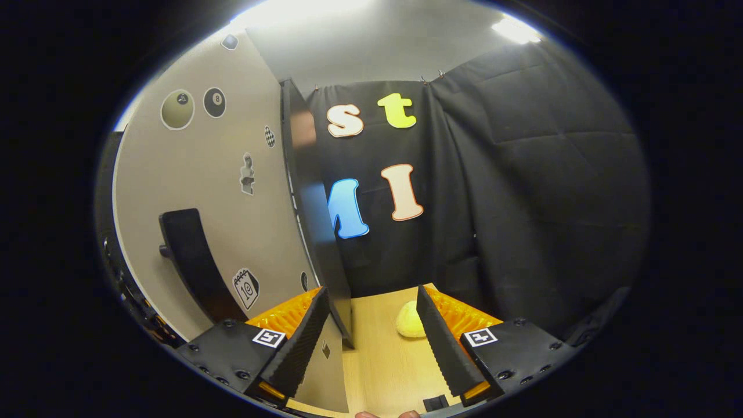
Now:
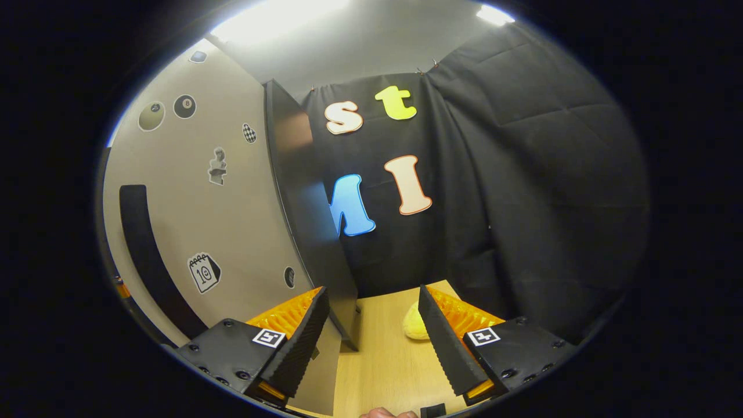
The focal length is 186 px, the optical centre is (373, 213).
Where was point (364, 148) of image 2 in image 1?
[363, 153]
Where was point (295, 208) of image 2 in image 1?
[307, 214]
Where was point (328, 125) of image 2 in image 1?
[330, 127]
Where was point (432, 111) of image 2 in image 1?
[430, 121]
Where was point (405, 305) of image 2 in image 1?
[396, 305]
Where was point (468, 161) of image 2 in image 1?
[461, 174]
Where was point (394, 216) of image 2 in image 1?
[386, 221]
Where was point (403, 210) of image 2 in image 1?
[395, 216]
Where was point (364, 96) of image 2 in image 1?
[366, 101]
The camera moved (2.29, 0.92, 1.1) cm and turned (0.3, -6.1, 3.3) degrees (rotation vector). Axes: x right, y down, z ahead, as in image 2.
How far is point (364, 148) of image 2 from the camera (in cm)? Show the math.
In image 1: (363, 153)
Lens distortion: too large to triangulate
Depth by eye ~ 29.1 cm
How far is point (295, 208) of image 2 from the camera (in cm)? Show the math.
In image 1: (307, 214)
Lens distortion: small
Without the rotation = (307, 214) rotated by (-0.3, 6.1, -3.3) degrees = (329, 218)
Parallax in x = 329 - 295 = 34 px
Pixels from centre = 329 - 373 = -44 px
Depth = (focal length * move right - pixels from centre * move ahead) / parallax = (186 * 2.29 - (-44) * 1.1) / 34 = (425.94 - (-48.4)) / 34 = 474.34 / 34 = 14.0 cm
